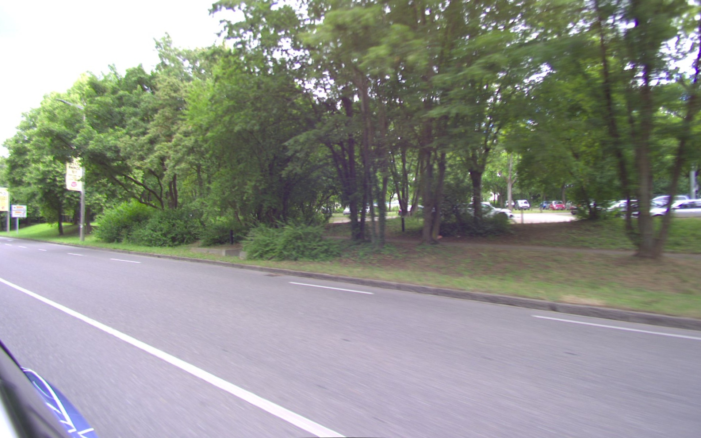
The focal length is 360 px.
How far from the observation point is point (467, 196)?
18.7 m

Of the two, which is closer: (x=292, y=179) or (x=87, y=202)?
(x=292, y=179)

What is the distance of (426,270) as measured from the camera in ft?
36.1

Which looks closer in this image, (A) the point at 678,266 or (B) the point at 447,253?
(A) the point at 678,266

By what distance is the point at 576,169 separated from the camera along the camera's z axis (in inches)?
626

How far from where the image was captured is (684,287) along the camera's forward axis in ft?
24.3

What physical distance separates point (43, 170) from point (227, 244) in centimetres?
2495

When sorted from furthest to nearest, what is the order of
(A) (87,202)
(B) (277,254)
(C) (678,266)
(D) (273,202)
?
(A) (87,202) > (D) (273,202) > (B) (277,254) > (C) (678,266)

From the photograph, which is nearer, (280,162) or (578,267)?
(578,267)

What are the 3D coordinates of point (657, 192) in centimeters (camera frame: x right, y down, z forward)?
(734, -58, 857)

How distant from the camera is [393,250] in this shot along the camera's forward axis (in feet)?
43.7

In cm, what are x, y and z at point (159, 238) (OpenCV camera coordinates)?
(-1132, 120, 2216)

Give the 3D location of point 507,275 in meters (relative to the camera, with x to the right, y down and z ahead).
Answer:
(4.30, 1.49, 9.66)

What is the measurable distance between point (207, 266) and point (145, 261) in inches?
192

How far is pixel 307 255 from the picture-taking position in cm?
1374

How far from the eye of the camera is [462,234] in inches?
738

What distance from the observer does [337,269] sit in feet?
38.2

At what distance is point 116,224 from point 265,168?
60.3 ft

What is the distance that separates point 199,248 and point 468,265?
52.3ft

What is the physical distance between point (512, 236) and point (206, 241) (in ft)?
53.1

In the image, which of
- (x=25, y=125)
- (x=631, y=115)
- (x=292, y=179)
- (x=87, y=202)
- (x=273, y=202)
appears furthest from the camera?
(x=25, y=125)

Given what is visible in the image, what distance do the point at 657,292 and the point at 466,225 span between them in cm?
1258

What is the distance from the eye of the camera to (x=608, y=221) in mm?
17224
